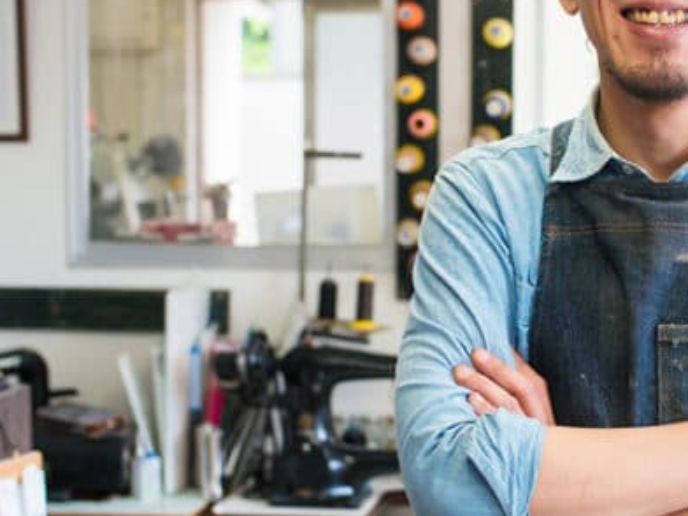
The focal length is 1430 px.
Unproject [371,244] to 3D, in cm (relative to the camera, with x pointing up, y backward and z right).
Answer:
(4, -441, 9)

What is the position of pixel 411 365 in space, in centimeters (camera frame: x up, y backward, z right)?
(-10, -136, 6)

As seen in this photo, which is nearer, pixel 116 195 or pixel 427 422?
pixel 427 422

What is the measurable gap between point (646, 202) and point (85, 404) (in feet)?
11.0

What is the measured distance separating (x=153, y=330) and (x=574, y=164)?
3255 mm

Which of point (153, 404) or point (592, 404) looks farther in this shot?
point (153, 404)

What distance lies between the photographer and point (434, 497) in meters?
1.29

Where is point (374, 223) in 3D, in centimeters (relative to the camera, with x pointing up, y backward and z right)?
(11, -441, 10)

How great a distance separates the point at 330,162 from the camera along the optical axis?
442 cm

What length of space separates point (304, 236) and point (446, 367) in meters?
2.95

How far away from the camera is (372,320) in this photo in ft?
14.1

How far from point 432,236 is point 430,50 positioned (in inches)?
114

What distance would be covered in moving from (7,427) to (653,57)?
2.15 m

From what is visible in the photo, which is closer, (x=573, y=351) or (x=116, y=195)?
(x=573, y=351)

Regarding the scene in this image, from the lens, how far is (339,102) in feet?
14.4

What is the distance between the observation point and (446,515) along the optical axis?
1.29 metres

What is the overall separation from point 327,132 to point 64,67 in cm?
84

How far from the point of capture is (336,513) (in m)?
3.83

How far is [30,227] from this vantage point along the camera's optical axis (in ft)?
15.1

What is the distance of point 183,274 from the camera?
4521 mm

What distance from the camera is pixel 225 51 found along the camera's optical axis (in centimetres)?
449
